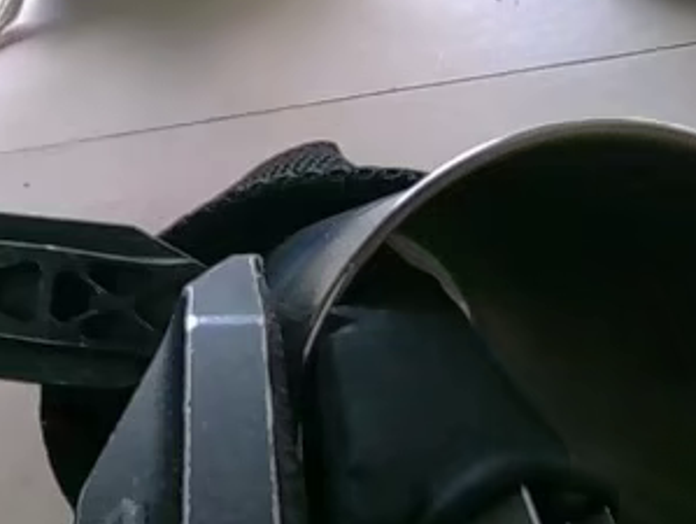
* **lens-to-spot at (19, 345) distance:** 0.126 m
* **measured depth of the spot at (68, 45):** 0.460 m
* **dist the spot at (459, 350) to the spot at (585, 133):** 0.032 m
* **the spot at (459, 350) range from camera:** 0.070 m
